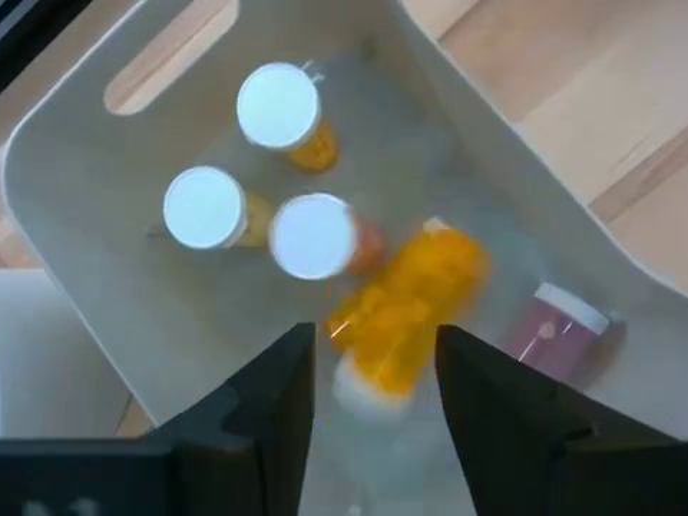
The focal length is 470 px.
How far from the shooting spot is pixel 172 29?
226 millimetres

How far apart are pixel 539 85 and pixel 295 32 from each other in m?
0.106

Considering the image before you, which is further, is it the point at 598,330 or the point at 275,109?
the point at 598,330

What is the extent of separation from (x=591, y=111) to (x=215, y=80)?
155 mm

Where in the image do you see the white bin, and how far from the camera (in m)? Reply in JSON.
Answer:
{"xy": [73, 171], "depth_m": 0.159}

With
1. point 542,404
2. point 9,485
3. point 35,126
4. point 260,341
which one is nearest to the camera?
point 9,485

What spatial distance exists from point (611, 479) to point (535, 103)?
18.4 centimetres

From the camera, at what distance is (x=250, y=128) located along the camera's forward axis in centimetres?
15.3

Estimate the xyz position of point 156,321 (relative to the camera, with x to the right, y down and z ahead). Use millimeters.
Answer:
(-69, 24, 170)

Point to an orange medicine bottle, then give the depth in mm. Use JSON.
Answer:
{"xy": [410, 293], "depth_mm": 178}

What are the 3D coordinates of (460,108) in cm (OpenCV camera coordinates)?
(4.4, -5.7, 17.7)

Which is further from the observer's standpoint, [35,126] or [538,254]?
[538,254]

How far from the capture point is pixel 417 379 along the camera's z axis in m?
0.185

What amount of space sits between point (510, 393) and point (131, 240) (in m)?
0.166

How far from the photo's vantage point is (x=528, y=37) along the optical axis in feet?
0.664

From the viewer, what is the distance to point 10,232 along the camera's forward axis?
0.236 meters

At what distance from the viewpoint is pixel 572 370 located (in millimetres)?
193

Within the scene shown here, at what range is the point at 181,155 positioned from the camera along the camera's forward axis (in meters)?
0.205

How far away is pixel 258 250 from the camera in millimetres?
216
